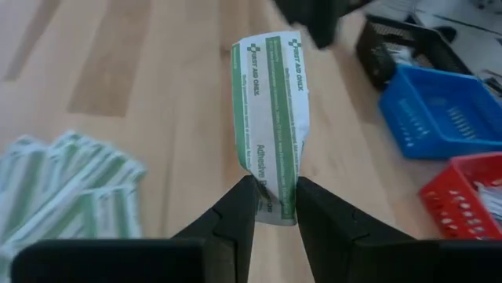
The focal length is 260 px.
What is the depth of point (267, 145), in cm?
10.7
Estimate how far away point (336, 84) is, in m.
0.35
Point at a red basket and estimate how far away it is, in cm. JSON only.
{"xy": [464, 220], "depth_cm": 23.8}
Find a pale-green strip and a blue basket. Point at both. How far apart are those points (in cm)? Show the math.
Pale-green strip: at (285, 159), depth ≈ 10.5 cm
Blue basket: at (441, 111), depth ≈ 38.7 cm
Difference in the image plane ≈ 28.4 cm
Depth difference = 38.7 - 10.5 = 28.2 cm
Straight-line distance = sqrt(difference in the image plane^2 + depth difference^2) = sqrt(28.4^2 + 28.2^2) = 40.0 cm
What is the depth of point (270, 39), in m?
0.12
